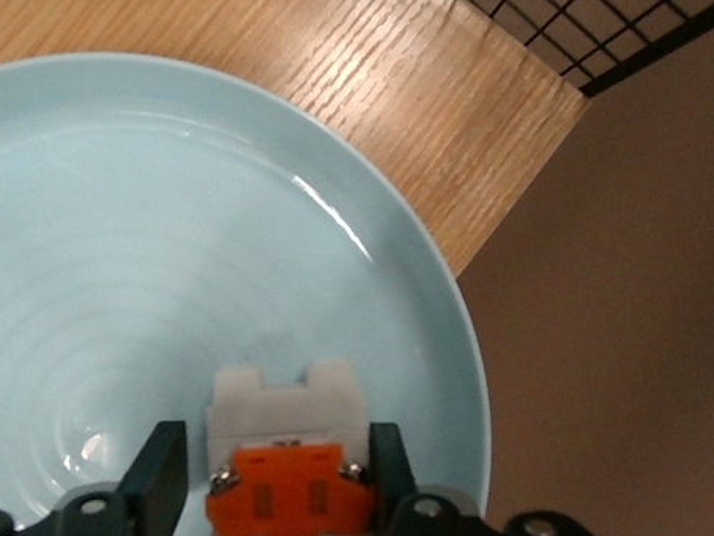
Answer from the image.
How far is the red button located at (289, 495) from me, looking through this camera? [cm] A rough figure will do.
13 cm
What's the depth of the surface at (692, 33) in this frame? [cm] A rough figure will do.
13 cm
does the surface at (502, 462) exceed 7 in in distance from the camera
yep
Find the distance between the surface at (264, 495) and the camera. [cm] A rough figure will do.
13 cm
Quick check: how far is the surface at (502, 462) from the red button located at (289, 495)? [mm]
227 mm
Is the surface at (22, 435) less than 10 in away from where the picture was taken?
yep
